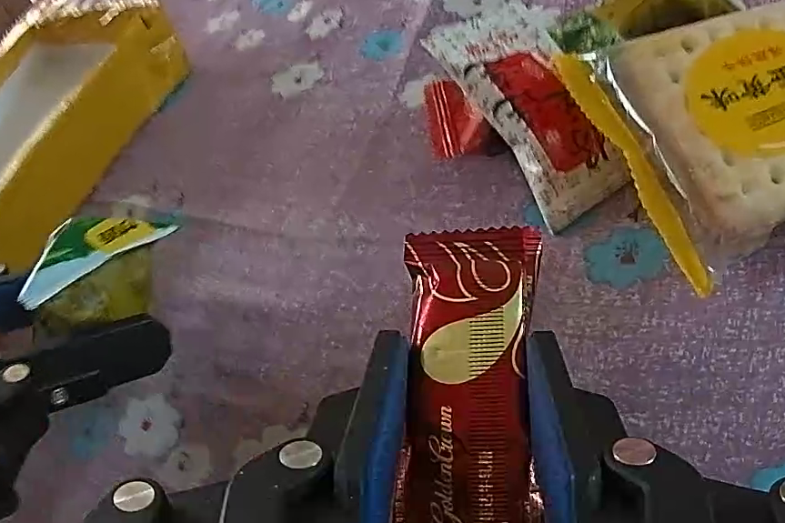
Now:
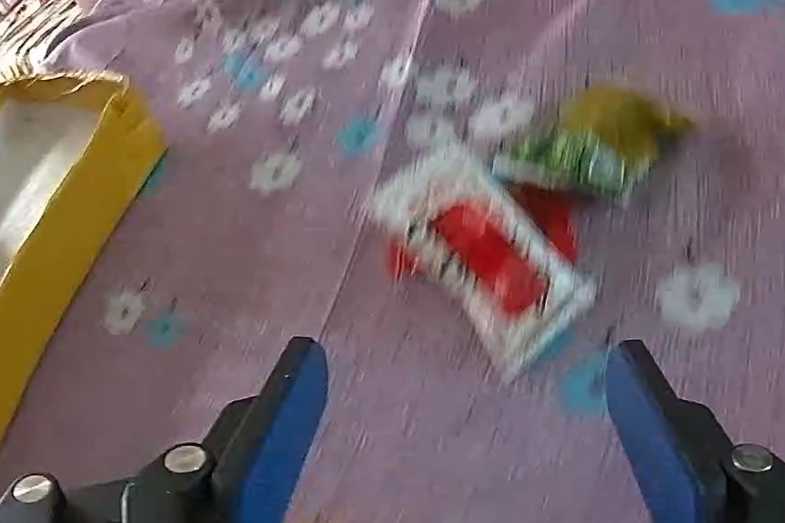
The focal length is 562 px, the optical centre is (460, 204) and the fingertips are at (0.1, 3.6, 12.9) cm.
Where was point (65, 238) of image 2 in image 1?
[80, 141]
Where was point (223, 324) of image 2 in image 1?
[232, 212]
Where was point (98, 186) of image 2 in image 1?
[118, 92]
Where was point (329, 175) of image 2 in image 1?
[352, 78]
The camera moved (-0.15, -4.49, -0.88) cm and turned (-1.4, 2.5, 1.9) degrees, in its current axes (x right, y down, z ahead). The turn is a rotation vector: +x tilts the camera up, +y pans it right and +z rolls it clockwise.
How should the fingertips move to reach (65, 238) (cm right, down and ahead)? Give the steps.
In image 1: (80, 141)
Lens distortion: too large to triangulate
Depth by eye ~ 22.2 cm
Right of the camera ~ -19.1 cm
Down from the camera ~ 1.7 cm
From the fingertips = (right, down, depth) - fingertips = (-19.1, 1.7, 22.2) - (0.1, 3.6, 12.9) = (-19.2, -1.9, 9.3) cm
Would the fingertips close on that exact spot? no
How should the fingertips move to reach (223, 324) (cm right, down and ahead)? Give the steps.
In image 1: (232, 212)
Lens distortion: too large to triangulate
Depth by eye ~ 20.3 cm
Right of the camera ~ -9.3 cm
Down from the camera ~ 4.7 cm
From the fingertips = (right, down, depth) - fingertips = (-9.3, 4.7, 20.3) - (0.1, 3.6, 12.9) = (-9.4, 1.1, 7.4) cm
Would the fingertips close on that exact spot? no
